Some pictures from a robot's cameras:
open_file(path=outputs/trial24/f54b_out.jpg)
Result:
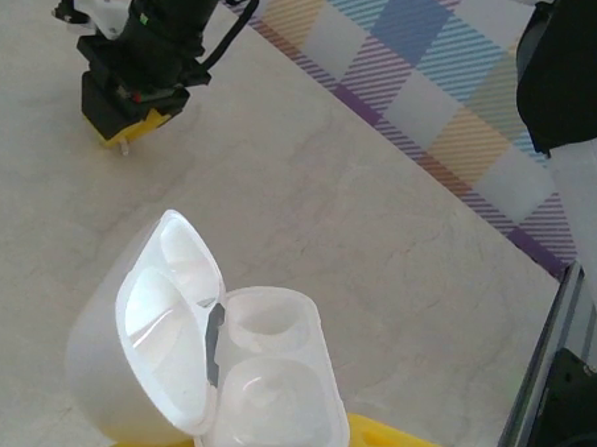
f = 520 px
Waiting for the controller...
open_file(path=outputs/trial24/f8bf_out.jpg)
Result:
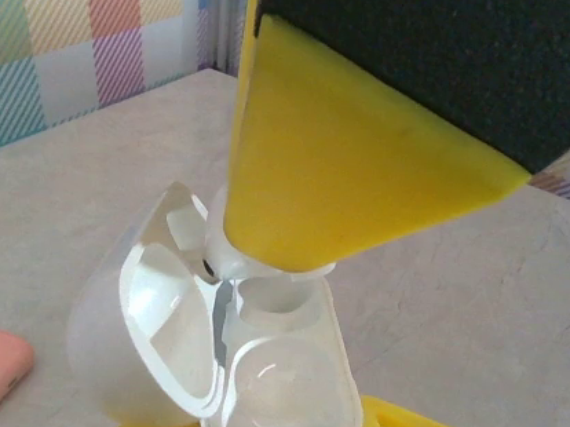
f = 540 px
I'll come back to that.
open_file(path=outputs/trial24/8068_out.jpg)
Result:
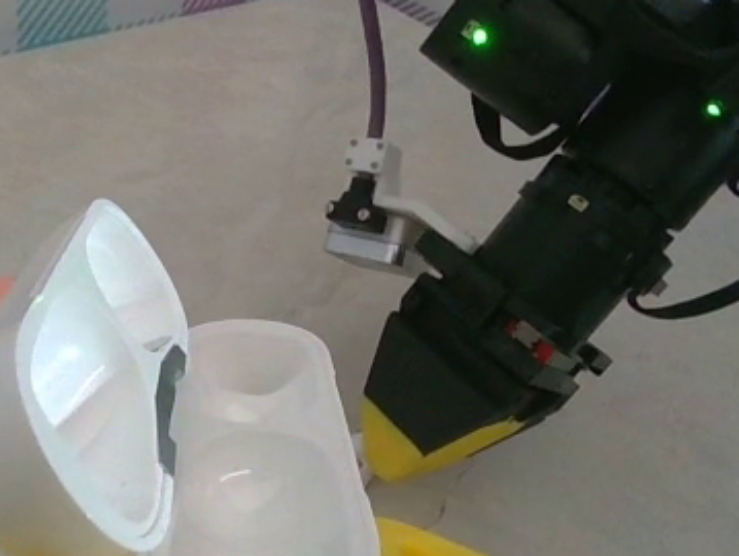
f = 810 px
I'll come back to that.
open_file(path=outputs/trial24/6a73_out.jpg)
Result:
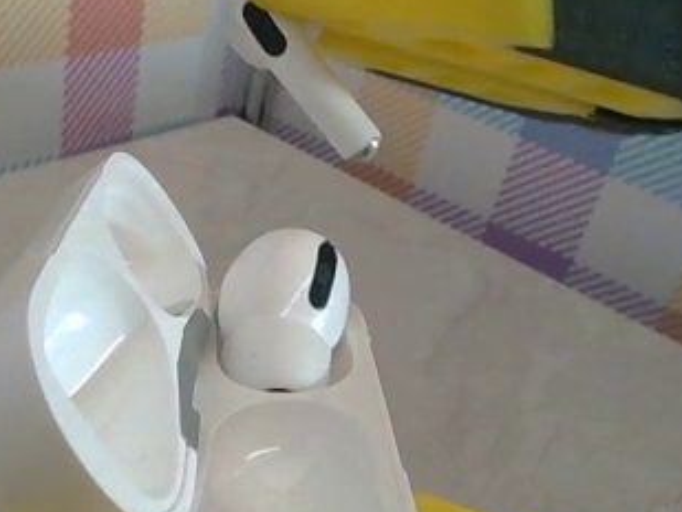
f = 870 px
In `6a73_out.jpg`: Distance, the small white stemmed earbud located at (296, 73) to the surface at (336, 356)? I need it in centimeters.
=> Approximately 3.8 centimeters
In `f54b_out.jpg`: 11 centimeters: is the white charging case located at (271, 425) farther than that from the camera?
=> No
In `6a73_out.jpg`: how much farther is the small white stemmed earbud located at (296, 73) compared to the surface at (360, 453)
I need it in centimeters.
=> Approximately 3.4 centimeters
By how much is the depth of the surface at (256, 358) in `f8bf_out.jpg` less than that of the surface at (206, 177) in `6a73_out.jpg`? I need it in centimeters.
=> 68.5 centimeters
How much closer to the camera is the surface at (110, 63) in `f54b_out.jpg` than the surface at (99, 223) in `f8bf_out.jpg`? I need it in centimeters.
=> 10.2 centimeters
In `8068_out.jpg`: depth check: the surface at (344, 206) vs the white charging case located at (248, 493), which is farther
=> The surface at (344, 206)
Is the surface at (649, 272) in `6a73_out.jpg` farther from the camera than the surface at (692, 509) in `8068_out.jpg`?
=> Yes
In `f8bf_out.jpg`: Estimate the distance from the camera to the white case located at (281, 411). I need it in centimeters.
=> Approximately 6.9 centimeters
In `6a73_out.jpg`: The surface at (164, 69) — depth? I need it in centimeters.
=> Approximately 83.2 centimeters
